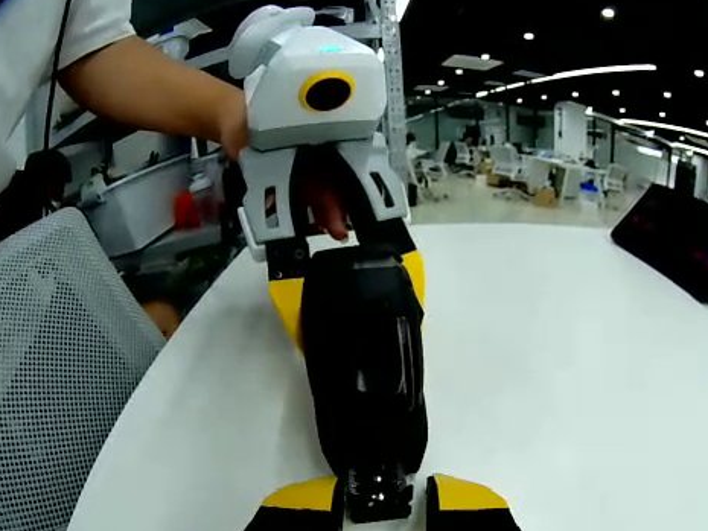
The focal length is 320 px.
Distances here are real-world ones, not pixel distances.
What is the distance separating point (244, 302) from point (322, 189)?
0.145 meters

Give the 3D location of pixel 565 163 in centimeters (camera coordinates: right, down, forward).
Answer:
(303.4, -165.3, 386.8)

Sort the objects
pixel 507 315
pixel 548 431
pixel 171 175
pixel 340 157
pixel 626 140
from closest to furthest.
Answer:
pixel 548 431 < pixel 340 157 < pixel 507 315 < pixel 171 175 < pixel 626 140

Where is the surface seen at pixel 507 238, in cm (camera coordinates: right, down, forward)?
(20.4, -4.2, 39.9)

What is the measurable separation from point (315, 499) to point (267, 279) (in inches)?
11.04

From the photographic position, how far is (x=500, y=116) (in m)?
4.923

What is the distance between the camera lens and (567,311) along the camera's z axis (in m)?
0.222

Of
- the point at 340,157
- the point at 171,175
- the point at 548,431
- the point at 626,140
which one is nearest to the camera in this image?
the point at 548,431

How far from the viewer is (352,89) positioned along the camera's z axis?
0.138 metres

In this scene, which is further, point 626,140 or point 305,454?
point 626,140

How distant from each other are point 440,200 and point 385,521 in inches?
164.52

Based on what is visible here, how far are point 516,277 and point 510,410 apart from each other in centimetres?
17.4

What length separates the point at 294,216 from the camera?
18.1 centimetres

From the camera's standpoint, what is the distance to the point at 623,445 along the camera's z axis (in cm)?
10.0

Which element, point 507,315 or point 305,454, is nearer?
point 305,454

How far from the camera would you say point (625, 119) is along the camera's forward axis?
3768 mm

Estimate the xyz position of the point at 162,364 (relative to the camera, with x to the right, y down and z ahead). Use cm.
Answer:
(-15.2, 7.0, 21.1)

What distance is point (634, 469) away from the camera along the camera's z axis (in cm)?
8.5

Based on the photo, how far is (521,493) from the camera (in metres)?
0.096

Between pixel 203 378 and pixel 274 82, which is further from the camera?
pixel 203 378

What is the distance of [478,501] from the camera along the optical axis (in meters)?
0.070

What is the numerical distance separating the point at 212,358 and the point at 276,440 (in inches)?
3.86

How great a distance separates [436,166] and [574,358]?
518.8cm
